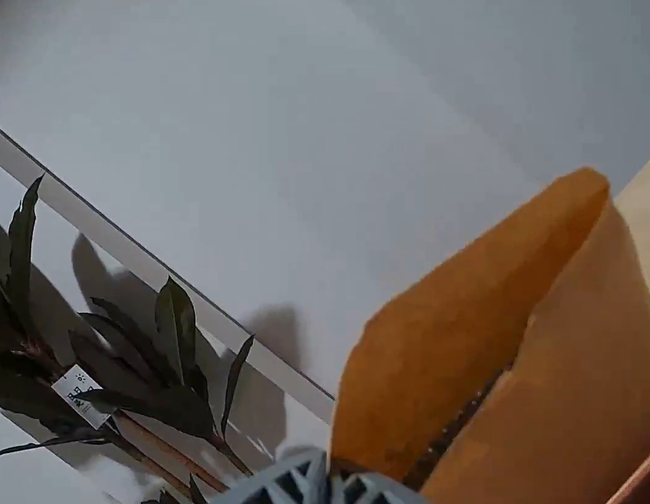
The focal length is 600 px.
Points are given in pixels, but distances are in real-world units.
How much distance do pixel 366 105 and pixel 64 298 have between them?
2.804ft

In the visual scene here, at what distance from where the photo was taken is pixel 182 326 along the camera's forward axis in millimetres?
1256

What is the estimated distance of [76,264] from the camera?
1.333m

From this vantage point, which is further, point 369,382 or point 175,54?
point 175,54

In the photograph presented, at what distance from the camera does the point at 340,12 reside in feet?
4.772

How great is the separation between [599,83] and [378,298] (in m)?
0.740

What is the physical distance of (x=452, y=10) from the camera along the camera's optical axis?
1307 mm

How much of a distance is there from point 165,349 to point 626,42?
124.7 cm

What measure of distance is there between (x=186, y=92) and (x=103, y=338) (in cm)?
62.9

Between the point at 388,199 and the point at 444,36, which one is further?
the point at 388,199

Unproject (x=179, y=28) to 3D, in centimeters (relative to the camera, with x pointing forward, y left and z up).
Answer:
(146.0, 35.5, 54.9)

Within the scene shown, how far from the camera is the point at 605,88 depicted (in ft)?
4.384

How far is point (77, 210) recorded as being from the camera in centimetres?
141.4

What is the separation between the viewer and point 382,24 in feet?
4.610

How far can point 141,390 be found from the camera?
1.249 m

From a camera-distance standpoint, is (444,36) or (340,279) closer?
(444,36)

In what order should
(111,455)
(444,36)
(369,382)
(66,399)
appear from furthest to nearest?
(111,455)
(444,36)
(66,399)
(369,382)

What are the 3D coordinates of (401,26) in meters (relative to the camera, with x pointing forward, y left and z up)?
(1.329, -0.168, 0.504)

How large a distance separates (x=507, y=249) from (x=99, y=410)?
1191 millimetres

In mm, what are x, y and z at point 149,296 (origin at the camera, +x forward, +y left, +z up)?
(1345, 399, -96)

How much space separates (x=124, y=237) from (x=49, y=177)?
240 mm

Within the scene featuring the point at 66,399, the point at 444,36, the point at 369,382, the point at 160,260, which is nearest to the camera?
the point at 369,382

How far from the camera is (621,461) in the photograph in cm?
21.1
